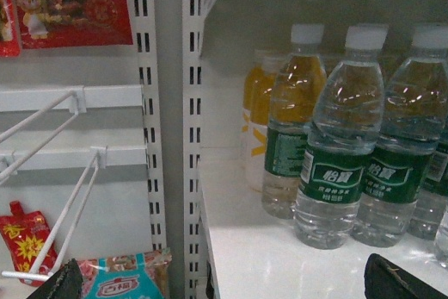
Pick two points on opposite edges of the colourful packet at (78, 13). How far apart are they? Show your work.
Actual span: about 14.2 cm
Opposite edges: (18, 16), (127, 12)
Apparent span = sqrt((127 - 18)^2 + (16 - 12)^2) = 109 px
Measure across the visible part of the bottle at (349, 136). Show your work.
Actual span: about 6.2 cm
Opposite edges: (310, 126), (374, 144)
Apparent span = sqrt((374 - 310)^2 + (144 - 126)^2) = 66 px
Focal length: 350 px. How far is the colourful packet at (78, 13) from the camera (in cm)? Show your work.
Depth = focal length * actual span / apparent span = 350 * 14.2 / 109 = 45.6 cm
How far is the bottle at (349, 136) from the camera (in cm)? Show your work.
Depth = focal length * actual span / apparent span = 350 * 6.2 / 66 = 32.9 cm
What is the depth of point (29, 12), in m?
0.433
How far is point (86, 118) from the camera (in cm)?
54.5
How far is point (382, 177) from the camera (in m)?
0.354
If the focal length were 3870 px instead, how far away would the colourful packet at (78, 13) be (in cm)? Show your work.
Depth = focal length * actual span / apparent span = 3870 * 14.2 / 109 = 504.2 cm
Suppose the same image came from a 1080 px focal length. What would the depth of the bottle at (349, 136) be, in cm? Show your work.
Depth = focal length * actual span / apparent span = 1080 * 6.2 / 66 = 101.5 cm
